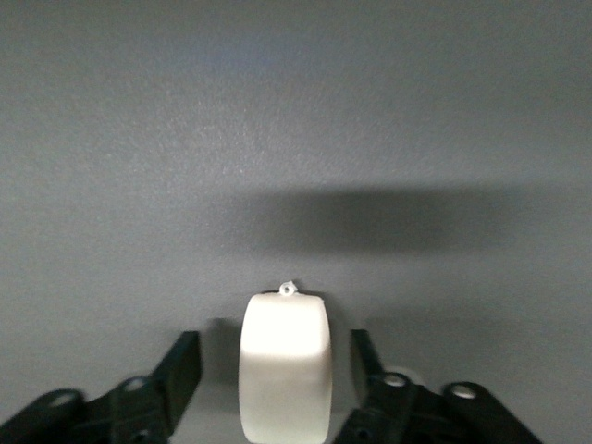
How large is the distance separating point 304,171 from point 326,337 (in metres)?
0.070

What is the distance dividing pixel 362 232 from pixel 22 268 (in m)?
0.158

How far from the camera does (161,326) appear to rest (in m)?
0.168

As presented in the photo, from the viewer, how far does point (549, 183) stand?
0.152m

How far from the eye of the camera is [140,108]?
15.4cm

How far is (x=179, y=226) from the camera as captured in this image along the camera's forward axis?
16.1cm

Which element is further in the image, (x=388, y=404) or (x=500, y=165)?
(x=500, y=165)

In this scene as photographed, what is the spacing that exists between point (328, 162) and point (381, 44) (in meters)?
0.052

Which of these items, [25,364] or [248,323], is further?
[25,364]

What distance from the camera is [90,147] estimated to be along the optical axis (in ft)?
0.515

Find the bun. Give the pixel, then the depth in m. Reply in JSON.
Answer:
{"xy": [286, 361], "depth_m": 0.134}

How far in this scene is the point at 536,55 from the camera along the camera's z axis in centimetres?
14.5

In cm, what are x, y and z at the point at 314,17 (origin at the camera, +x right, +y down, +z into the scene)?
(0.7, -8.6, 14.6)

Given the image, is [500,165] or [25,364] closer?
[500,165]

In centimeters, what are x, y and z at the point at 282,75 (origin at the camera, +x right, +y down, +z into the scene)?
(-0.7, -6.3, 15.0)

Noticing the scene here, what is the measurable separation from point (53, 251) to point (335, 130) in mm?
140

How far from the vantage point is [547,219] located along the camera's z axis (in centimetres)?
15.4

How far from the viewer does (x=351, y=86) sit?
0.150 m
